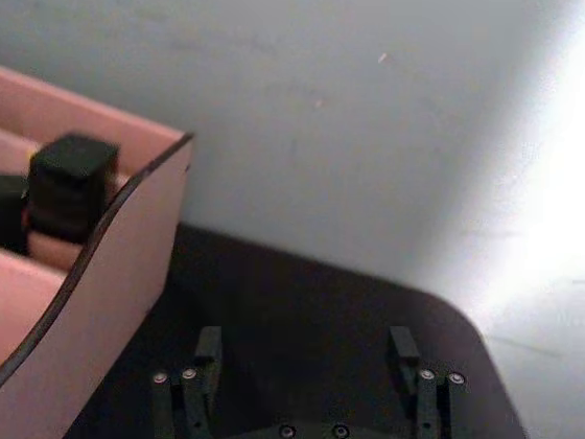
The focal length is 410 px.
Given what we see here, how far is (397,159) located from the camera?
371 mm

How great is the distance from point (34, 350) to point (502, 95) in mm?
361

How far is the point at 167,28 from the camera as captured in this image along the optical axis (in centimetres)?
32.1

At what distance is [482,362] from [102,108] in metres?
0.368

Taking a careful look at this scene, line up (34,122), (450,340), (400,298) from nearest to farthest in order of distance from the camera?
(34,122) < (450,340) < (400,298)

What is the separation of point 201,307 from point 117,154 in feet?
0.525

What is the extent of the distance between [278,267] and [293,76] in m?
0.175

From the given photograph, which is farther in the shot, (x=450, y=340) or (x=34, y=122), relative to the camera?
(x=450, y=340)

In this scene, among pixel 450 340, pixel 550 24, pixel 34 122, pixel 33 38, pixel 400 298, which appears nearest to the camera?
pixel 34 122

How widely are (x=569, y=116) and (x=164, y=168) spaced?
0.332 meters

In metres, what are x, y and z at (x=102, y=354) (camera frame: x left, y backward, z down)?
(0.109, -0.236, 0.078)

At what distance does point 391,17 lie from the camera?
0.310 m

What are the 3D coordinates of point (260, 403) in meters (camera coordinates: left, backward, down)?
(0.021, -0.277, 0.123)

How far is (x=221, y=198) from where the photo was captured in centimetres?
40.1

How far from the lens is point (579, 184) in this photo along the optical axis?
14.85 inches

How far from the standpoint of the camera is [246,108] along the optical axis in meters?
0.353

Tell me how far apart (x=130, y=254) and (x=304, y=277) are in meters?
0.205

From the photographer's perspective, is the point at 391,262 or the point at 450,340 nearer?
the point at 450,340

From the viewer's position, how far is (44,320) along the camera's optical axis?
15.8cm

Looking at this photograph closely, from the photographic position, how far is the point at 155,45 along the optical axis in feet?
1.077

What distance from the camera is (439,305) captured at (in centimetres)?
42.4

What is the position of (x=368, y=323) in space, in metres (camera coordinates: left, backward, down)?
(-0.068, -0.373, 0.093)

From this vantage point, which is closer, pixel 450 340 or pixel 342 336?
pixel 342 336
